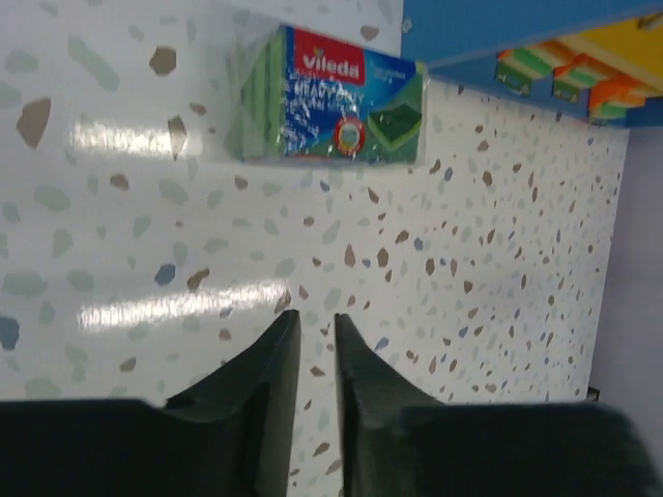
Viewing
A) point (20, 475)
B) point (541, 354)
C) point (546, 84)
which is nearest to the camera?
point (20, 475)

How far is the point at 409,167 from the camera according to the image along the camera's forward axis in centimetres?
38.6

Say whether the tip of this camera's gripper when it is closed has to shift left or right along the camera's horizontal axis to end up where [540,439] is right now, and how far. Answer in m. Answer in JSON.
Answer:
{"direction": "right", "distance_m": 0.024}

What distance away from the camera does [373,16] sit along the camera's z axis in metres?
0.333

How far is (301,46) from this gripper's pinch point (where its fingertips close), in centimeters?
16.5

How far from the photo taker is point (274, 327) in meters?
0.122

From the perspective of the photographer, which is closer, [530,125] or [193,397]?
[193,397]

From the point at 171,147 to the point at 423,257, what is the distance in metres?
0.264

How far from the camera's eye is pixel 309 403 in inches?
14.22

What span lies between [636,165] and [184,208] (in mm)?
765

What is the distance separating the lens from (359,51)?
254 millimetres

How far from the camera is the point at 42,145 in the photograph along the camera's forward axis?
218 mm

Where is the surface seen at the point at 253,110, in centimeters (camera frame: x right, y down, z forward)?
(-5.3, -8.8, 25.1)

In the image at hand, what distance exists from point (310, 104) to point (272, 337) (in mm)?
167

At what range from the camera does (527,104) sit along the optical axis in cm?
48.2

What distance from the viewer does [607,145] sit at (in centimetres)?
64.4

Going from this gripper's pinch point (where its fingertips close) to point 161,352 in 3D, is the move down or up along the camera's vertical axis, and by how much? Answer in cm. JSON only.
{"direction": "down", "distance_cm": 4.4}

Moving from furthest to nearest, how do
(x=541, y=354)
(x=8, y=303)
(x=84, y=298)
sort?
(x=541, y=354), (x=84, y=298), (x=8, y=303)

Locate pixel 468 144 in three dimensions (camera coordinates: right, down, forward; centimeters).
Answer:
(14.1, -11.6, 43.4)

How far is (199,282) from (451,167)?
279 millimetres

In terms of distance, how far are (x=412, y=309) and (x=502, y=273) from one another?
0.549 ft

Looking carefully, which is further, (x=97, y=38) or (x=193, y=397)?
(x=97, y=38)

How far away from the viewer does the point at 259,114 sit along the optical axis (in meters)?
0.246

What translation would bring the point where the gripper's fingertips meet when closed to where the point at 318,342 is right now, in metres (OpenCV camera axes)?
(-0.009, 0.055, 0.207)

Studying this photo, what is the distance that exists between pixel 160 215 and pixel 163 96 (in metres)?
0.074

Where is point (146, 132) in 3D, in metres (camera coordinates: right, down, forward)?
(-0.118, -0.074, 0.247)
